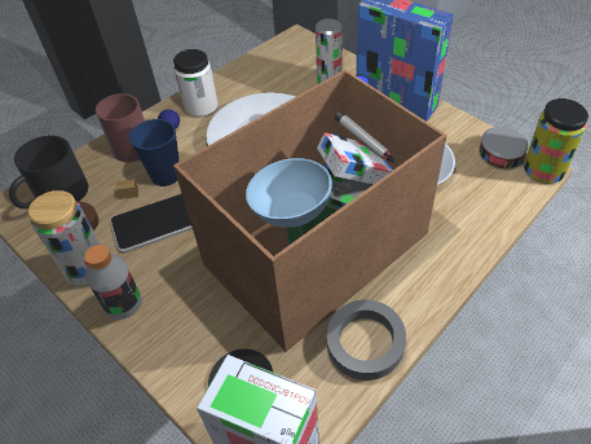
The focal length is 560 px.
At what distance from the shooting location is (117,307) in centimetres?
82.3

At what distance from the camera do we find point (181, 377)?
78.7cm

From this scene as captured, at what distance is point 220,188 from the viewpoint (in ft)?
2.65

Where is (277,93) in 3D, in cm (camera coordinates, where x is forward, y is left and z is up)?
(112.5, 3.5, 25.9)

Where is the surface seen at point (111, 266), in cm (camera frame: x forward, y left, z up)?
(77.9, 23.9, -5.6)

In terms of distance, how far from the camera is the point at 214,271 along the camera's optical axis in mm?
868

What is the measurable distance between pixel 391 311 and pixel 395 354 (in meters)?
0.06

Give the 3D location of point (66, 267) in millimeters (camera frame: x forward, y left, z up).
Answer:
(845, 321, -61)

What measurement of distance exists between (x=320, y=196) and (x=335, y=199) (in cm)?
2.3

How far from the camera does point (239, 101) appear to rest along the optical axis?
1117 mm

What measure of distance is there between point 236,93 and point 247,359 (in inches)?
22.95

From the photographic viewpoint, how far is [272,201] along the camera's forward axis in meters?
0.81

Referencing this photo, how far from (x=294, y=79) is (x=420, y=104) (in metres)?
0.29

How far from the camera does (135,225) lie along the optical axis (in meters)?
0.94

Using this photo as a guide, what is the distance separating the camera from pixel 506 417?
4.516 feet

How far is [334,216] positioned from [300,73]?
0.62 meters

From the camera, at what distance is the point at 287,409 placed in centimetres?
57.8
